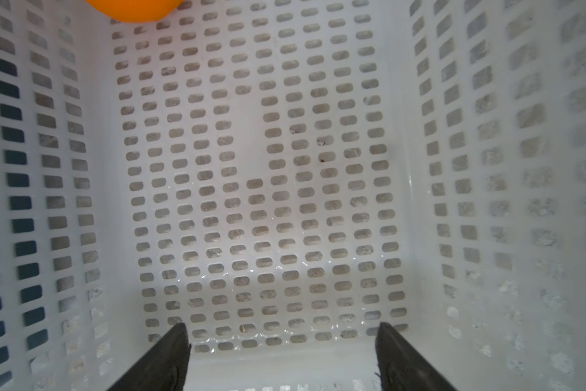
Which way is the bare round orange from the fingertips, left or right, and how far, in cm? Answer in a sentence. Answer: Taken left-right from the claw, the bare round orange is located 8.2 centimeters left.
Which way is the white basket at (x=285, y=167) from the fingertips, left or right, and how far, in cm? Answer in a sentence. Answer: Taken left-right from the claw, the white basket is located 0.3 centimeters right.
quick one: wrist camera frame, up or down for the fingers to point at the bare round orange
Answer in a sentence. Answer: Going by the hand-eye camera, the hand must shift toward the bare round orange up.
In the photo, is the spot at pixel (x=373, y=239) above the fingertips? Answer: Yes.
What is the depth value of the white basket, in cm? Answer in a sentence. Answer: From where the picture was taken, the white basket is about 14.8 centimeters away.
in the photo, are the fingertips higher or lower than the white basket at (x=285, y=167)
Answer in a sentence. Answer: In the photo, the fingertips appear lower than the white basket at (x=285, y=167).
